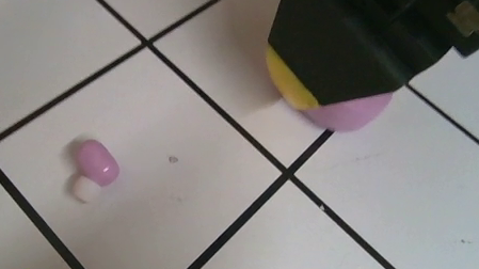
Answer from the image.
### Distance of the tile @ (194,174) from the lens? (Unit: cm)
19.5 centimetres

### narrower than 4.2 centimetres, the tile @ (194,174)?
no

